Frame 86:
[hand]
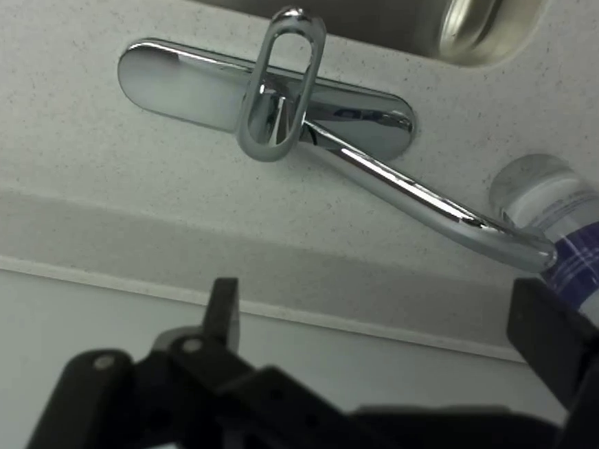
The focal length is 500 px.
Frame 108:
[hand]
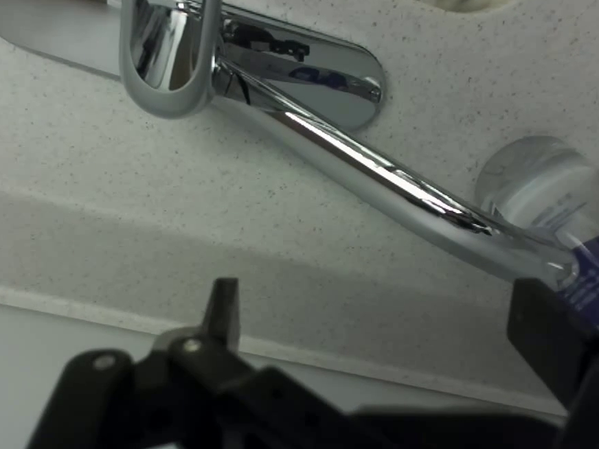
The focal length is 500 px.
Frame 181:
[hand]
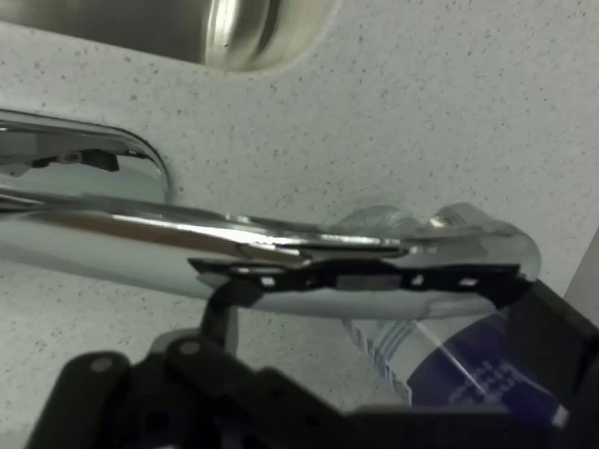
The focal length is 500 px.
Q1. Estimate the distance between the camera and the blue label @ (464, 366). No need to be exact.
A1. The distance from the camera to the blue label @ (464, 366) comes out to 217 mm.

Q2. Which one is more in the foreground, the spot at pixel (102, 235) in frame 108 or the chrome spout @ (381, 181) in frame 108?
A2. Checking the spot at pixel (102, 235) in frame 108 against the chrome spout @ (381, 181) in frame 108, the one with less depth is the chrome spout @ (381, 181) in frame 108.

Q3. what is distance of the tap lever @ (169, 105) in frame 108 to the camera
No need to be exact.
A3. The range from the camera to the tap lever @ (169, 105) in frame 108 is 227 mm.

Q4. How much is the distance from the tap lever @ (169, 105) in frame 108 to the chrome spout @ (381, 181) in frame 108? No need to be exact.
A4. Measured point to point, the tap lever @ (169, 105) in frame 108 and the chrome spout @ (381, 181) in frame 108 are 104 mm apart.

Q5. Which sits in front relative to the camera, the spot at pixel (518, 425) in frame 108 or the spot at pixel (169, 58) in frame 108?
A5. Checking the spot at pixel (518, 425) in frame 108 against the spot at pixel (169, 58) in frame 108, the one with less depth is the spot at pixel (518, 425) in frame 108.

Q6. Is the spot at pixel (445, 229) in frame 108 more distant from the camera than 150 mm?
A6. yes

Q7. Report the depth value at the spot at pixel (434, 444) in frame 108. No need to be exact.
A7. The camera is separated from the spot at pixel (434, 444) in frame 108 by 89 mm.

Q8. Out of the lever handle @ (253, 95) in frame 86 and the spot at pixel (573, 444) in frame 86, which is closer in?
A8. Between the lever handle @ (253, 95) in frame 86 and the spot at pixel (573, 444) in frame 86, the one closer to the camera is the spot at pixel (573, 444) in frame 86.

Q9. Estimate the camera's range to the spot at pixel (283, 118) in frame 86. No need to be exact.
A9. Looking through the camera, the spot at pixel (283, 118) in frame 86 is about 325 mm away.

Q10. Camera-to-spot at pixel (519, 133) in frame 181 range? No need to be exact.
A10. The distance from the camera to the spot at pixel (519, 133) in frame 181 comes out to 314 mm.

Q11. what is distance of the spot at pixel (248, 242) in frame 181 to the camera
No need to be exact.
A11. The picture puts the spot at pixel (248, 242) in frame 181 at a depth of 135 mm.

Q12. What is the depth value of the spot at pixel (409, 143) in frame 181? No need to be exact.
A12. The distance between the lens and the spot at pixel (409, 143) in frame 181 is 284 mm.

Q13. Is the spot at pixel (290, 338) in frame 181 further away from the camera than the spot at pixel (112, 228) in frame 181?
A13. yes

